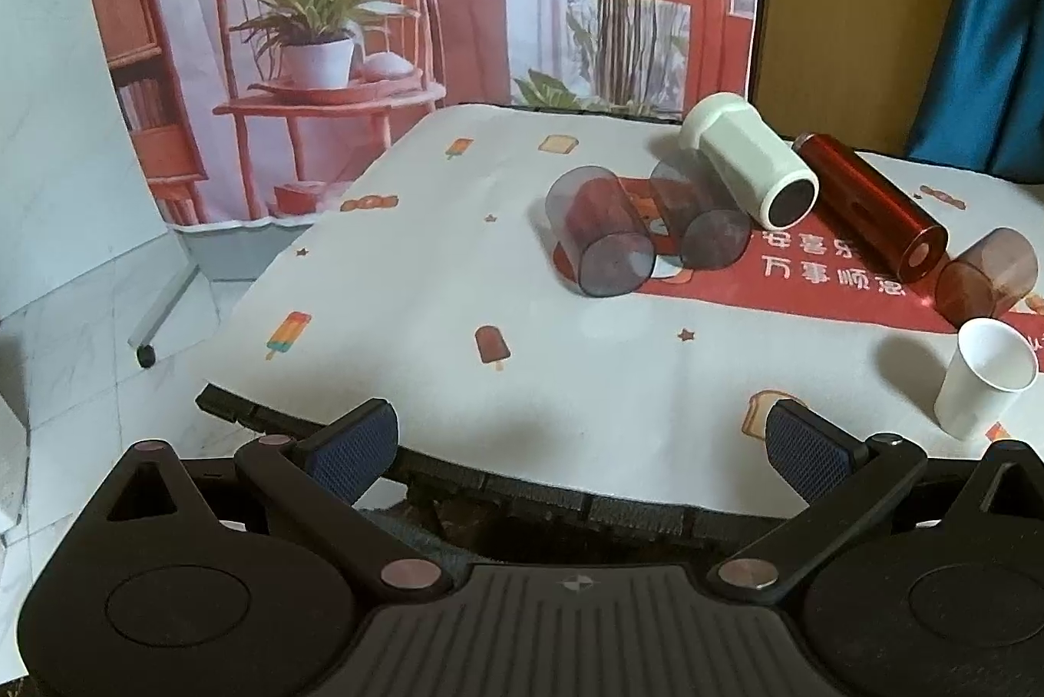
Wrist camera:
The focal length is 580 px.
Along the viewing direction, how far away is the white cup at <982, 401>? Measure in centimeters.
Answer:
29.8
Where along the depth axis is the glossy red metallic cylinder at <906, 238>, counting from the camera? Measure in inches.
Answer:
17.3
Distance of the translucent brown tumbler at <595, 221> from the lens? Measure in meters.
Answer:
0.428
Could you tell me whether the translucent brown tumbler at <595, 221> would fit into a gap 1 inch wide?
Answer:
no
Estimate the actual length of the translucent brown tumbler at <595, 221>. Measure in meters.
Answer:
0.111
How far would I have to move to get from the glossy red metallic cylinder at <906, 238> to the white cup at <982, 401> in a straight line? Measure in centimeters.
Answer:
18.2
